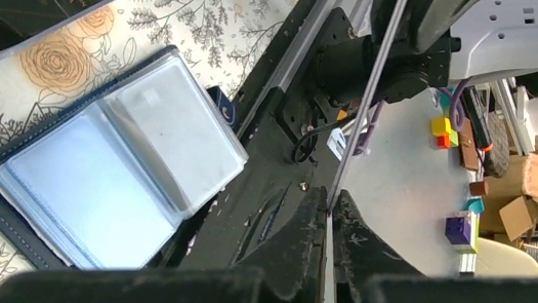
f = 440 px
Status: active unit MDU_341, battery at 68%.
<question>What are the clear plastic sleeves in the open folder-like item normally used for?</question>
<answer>They are normally used to hold and protect cards, photos or papers while keeping them visible.</answer>
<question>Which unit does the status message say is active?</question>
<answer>The active unit is MDU_341.</answer>
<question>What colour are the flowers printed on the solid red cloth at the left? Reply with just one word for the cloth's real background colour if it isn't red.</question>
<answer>Cream</answer>
<question>Does the width of the object seen at <113, 168> exceed 1.6 inches? Reply YES or NO.</question>
<answer>YES.</answer>
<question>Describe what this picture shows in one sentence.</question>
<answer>A gripper's dark jaws point into a cluttered workspace with an open wallet-like item with clear plastic sleeves on a floral cloth, black equipment in the middle, and colourful blocks and boxes on the right.</answer>
